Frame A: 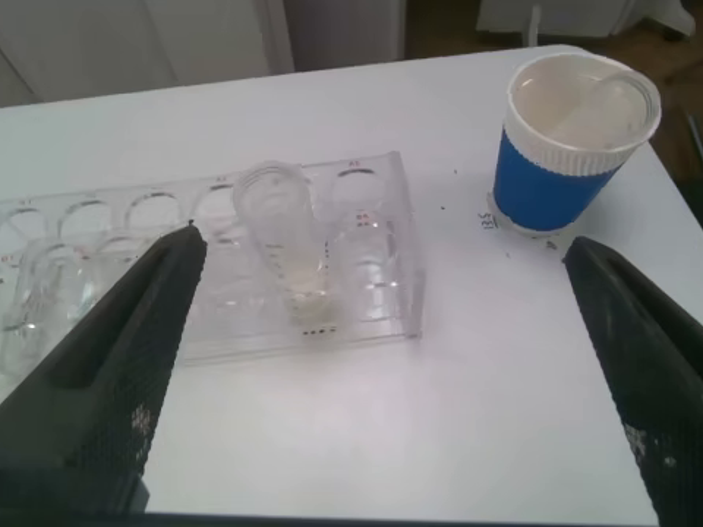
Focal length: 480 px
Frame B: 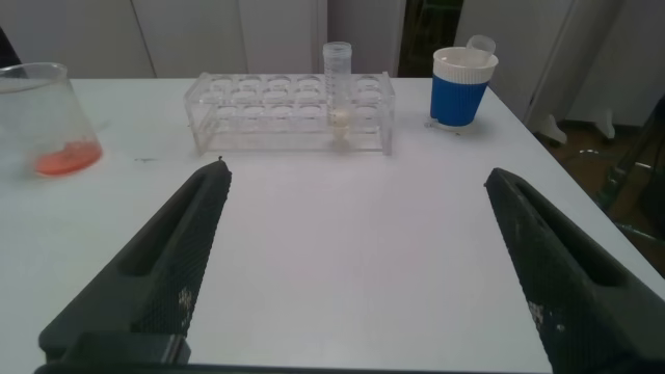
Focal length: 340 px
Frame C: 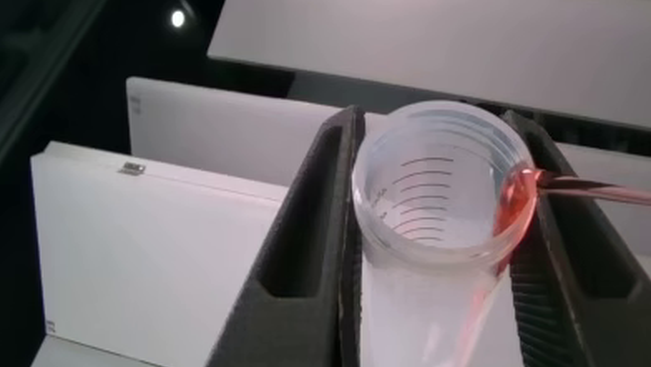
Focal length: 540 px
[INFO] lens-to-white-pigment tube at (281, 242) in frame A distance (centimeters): 21
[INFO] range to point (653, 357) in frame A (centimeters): 9
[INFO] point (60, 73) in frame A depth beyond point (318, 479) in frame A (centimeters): 98
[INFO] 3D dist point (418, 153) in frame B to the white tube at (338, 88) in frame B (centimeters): 13
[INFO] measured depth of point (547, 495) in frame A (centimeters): 24
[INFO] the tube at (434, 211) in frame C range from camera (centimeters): 13
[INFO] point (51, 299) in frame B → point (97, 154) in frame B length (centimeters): 21
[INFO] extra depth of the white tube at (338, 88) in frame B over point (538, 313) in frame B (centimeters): 29
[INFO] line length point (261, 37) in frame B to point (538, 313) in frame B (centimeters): 131
